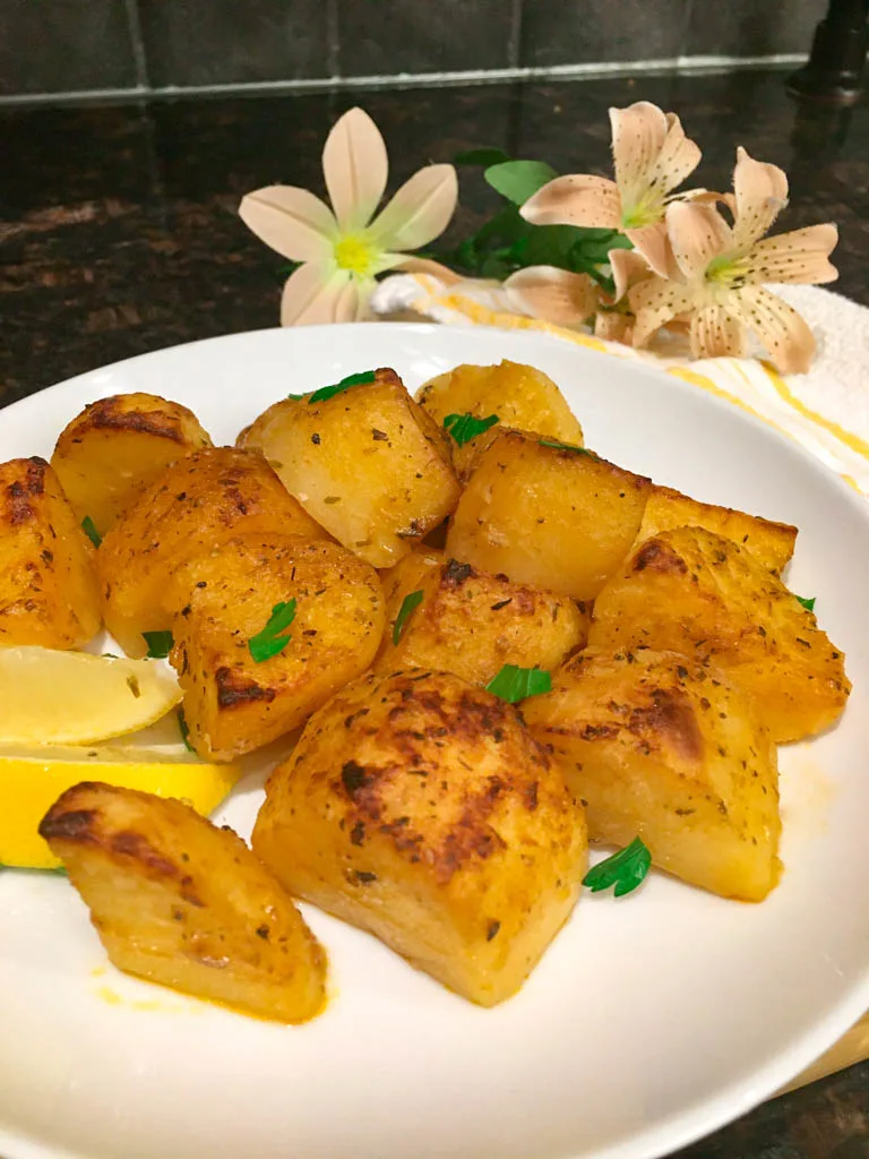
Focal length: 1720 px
Operator: Set the gripper width for the flower petal @ (354,168): how wide is it?
Robot: 19 millimeters.
Operator: What's the depth to the green leaf @ (519,179)?
Robot: 542 millimeters.
Operator: What's the as-the-crow-flies distance from the green leaf @ (519,179) to the flower petal @ (354,168)?
Robot: 59 millimeters.
